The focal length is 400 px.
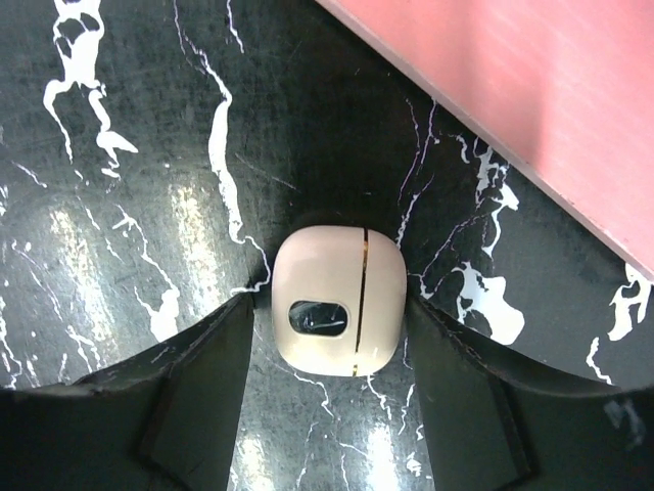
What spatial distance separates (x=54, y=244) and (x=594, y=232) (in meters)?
0.185

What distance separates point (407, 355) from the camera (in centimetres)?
16.0

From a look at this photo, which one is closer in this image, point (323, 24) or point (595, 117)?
point (595, 117)

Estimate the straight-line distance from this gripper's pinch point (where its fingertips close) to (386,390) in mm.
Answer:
49

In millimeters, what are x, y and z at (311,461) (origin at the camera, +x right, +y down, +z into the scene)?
(-9, 96, 180)

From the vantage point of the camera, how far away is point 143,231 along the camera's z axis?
0.146 m

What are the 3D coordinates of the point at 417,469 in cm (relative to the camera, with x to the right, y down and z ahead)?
(3.9, 9.9, 17.9)

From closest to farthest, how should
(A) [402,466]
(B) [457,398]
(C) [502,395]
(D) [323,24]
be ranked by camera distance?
(C) [502,395] → (B) [457,398] → (D) [323,24] → (A) [402,466]

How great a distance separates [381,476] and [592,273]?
0.125 m

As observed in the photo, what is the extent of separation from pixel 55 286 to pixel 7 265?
0.019 meters

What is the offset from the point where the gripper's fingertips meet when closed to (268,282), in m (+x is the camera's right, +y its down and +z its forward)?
(-0.022, -0.007, 0.002)

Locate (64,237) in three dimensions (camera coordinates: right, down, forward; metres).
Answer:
(-0.099, -0.004, 0.147)

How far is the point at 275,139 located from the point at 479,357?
9.1 centimetres

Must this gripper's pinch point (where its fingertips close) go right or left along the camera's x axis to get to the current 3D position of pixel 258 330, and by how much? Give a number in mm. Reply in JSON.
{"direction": "left", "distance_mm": 27}

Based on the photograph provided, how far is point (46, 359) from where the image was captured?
0.544 feet

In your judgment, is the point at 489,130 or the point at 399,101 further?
the point at 399,101

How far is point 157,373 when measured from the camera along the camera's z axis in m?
0.077

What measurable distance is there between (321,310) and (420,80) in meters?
0.073

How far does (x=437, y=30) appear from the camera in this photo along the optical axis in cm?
9.5

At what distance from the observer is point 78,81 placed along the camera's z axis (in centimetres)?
12.9

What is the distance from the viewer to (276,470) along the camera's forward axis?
18.2 centimetres

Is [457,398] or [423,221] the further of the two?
[423,221]

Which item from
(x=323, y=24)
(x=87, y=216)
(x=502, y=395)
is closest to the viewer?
(x=502, y=395)

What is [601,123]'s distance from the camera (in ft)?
0.330

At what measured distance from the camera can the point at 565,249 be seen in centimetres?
14.3

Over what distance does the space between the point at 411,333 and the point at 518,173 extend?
0.065 m

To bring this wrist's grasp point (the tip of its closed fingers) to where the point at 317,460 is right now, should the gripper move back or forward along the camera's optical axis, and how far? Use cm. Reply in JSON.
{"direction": "forward", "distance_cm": 3.0}
